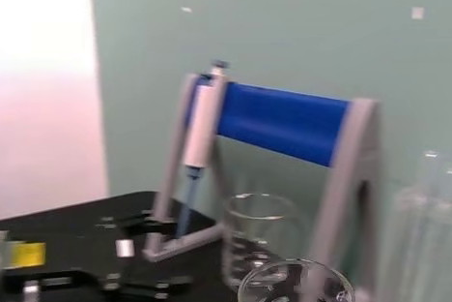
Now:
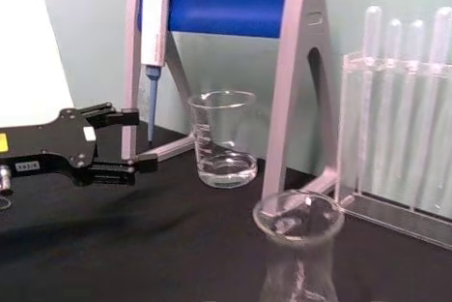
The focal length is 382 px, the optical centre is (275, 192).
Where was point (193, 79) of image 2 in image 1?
[231, 175]
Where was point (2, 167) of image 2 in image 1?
[32, 283]
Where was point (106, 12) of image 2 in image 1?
[156, 93]
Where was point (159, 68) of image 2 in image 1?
[201, 169]
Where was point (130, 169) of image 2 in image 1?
[162, 295]
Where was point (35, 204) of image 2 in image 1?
[52, 291]
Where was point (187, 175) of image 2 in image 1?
[212, 274]
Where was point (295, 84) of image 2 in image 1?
[341, 216]
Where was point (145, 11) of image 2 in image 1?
[196, 115]
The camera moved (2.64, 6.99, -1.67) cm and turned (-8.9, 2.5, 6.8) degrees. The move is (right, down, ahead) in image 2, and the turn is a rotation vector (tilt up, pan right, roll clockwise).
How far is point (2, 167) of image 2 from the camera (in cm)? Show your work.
Same point in image 1: (32, 283)
Lens distortion: small
With the camera's turn undone = (32, 283) rotated by (8.9, -2.5, -6.8) degrees = (25, 253)
Disparity in y = 253 − 167 = 86 px
Pixels from centre = 253 − 192 = 61 px
Depth = (focal length × move down − pixels from centre × move ahead) / disparity = (382 × 6.99 − 61 × (-1.67)) / 86 = (2670.18 − (-101.87)) / 86 = 2772.05 / 86 = 32.2 cm
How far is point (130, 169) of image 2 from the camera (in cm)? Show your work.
Same point in image 1: (162, 295)
Lens distortion: small
With the camera's turn undone = (162, 295) rotated by (8.9, -2.5, -6.8) degrees = (157, 248)
Disparity in y = 248 − 169 = 79 px
Pixels from centre = 248 − 192 = 56 px
Depth = (focal length × move down − pixels from centre × move ahead) / disparity = (382 × 6.99 − 56 × (-1.67)) / 79 = (2670.18 − (-93.52)) / 79 = 2763.7 / 79 = 35.0 cm
